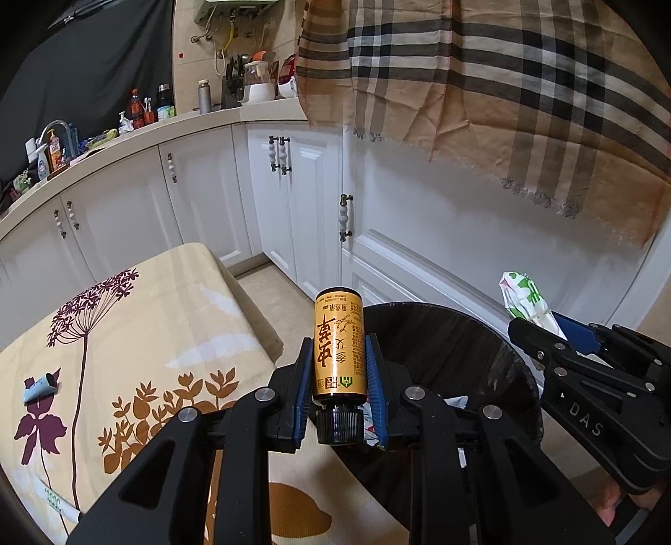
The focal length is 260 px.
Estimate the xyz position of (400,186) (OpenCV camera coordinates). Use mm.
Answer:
(112, -173, 439)

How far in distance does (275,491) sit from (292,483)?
1.1 centimetres

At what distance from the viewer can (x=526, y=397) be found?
20.9 cm

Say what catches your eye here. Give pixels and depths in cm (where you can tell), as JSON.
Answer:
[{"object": "bin", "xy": [495, 336], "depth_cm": 27.1}, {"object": "cream floral cloth", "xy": [168, 336], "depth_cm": 18.0}, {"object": "white tube", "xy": [55, 501]}, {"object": "small blue tube", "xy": [40, 384]}, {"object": "black cap", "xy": [340, 425], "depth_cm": 9.2}]

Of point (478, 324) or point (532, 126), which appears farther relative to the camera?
point (478, 324)

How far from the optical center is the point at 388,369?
9.4 cm

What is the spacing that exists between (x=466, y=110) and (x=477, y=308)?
1.065 ft

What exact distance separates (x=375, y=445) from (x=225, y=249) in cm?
104.9

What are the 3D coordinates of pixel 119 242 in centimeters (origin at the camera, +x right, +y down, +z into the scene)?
(-84.0, -14.7, 71.0)

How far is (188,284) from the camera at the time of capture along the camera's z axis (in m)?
0.230

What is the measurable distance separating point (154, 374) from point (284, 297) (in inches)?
37.60

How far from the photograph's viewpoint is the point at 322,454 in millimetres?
121

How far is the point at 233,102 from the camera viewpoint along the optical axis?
96.6cm

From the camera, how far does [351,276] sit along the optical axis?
68.8 cm

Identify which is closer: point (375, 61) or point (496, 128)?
point (496, 128)

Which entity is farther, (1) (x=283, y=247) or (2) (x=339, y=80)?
(1) (x=283, y=247)

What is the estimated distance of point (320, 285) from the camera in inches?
33.87

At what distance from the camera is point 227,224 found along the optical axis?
1021 mm
